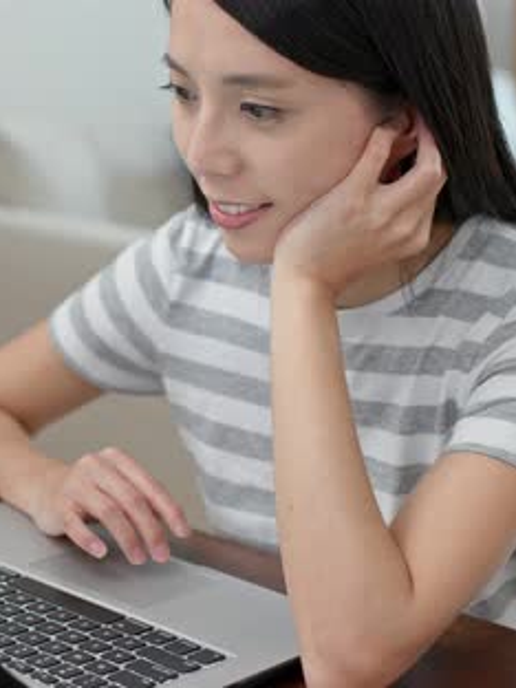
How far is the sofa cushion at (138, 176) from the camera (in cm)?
348.6
